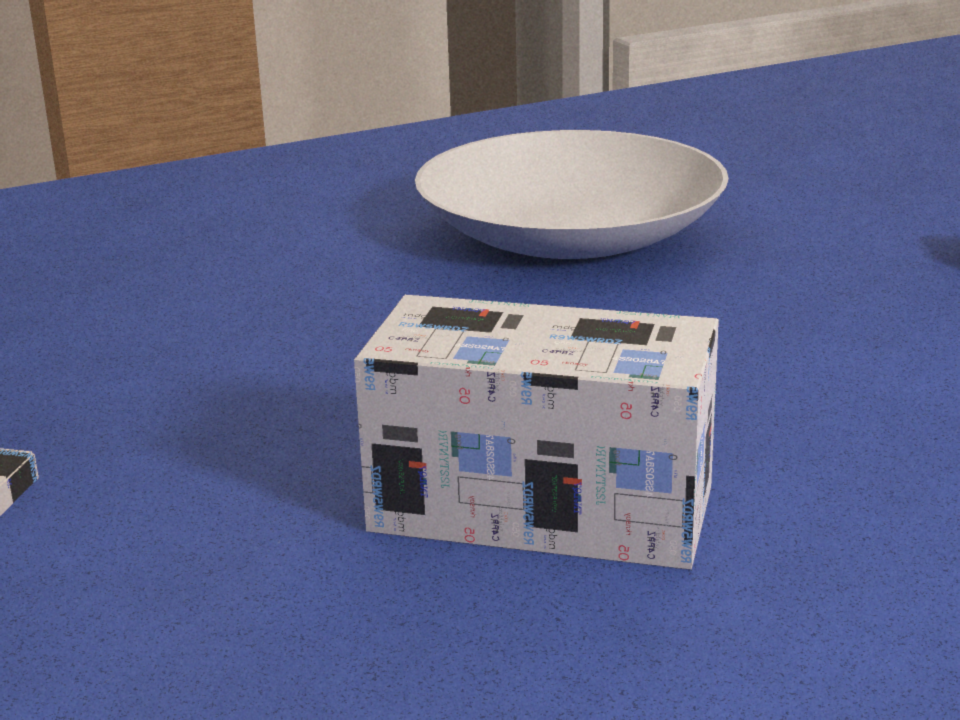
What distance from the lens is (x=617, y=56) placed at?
2.171 meters

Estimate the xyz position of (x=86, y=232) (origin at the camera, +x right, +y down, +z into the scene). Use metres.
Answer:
(-0.241, -0.078, 0.909)

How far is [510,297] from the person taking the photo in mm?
798

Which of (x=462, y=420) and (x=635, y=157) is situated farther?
(x=635, y=157)

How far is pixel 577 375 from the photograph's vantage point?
535 millimetres

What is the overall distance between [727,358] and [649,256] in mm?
140

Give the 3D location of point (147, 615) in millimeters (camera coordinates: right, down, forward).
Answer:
(-121, 93, 540)

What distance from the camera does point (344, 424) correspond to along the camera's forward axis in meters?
0.670

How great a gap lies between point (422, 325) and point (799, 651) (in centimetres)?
18.8

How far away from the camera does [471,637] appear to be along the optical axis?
522 mm

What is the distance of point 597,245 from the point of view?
80.3 cm

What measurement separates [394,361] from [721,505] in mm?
149

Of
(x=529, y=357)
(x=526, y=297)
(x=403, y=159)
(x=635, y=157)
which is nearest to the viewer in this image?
(x=529, y=357)

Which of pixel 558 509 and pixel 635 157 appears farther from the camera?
pixel 635 157

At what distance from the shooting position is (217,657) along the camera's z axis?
0.516 meters

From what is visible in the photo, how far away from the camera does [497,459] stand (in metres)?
0.557

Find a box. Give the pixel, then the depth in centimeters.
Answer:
[539,428], 54.6 centimeters

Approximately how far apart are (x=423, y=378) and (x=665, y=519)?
0.340 ft
